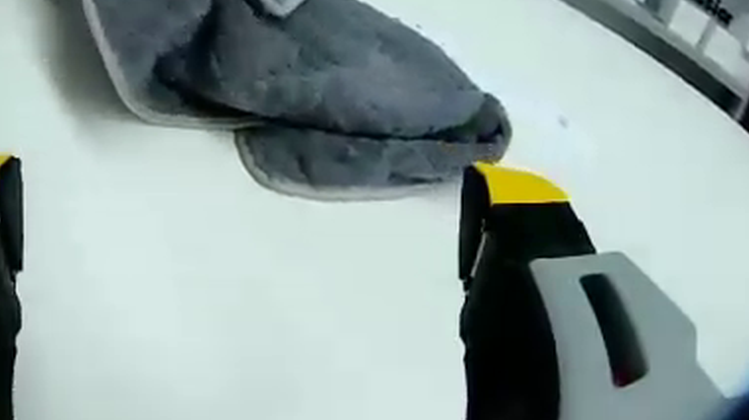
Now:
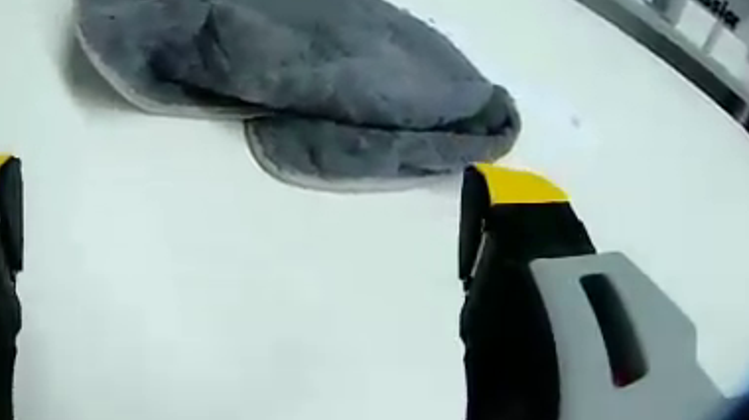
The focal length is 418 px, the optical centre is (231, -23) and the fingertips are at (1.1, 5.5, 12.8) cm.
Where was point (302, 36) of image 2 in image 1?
[290, 45]
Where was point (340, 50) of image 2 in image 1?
[328, 59]
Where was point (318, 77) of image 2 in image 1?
[306, 86]
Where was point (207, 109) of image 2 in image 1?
[199, 118]
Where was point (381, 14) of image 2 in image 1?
[371, 23]
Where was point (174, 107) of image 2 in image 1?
[167, 116]
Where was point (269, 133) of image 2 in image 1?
[259, 142]
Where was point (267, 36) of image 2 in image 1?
[256, 45]
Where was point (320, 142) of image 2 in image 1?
[309, 152]
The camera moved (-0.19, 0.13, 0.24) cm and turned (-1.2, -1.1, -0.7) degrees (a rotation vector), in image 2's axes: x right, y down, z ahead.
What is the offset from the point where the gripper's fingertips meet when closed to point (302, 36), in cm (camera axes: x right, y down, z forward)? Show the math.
In image 1: (290, 45)
Lens distortion: small
Corrected for the turn = (290, 45) rotated by (1.2, 1.1, 0.7) degrees = (297, 37)
Disparity in x = 297 - 302 = -5 px, too small to triangulate
Depth by eye ≈ 26.1 cm
Right of the camera = (x - centre x) × depth / focal length = (302 - 231) × 26.1 / 418 = 4.4 cm
Down from the camera = (y - centre y) × depth / focal length = (36 - (-23)) × 26.1 / 418 = 3.7 cm
From the fingertips = (right, down, depth) - fingertips = (4.4, 3.7, 26.1) - (1.1, 5.5, 12.8) = (3.3, -1.8, 13.3) cm
Would closing now pinch that exact spot? no
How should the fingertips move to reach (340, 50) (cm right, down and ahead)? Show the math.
In image 1: (328, 59)
Lens distortion: small
Corrected for the turn = (328, 59) rotated by (1.2, 1.1, 0.7) degrees = (335, 52)
Disparity in x = 335 - 340 = -5 px, too small to triangulate
Depth by eye ≈ 25.4 cm
Right of the camera ≈ 6.8 cm
Down from the camera ≈ 4.6 cm
From the fingertips = (right, down, depth) - fingertips = (6.8, 4.6, 25.4) - (1.1, 5.5, 12.8) = (5.7, -0.9, 12.6) cm
Would closing now pinch that exact spot? no
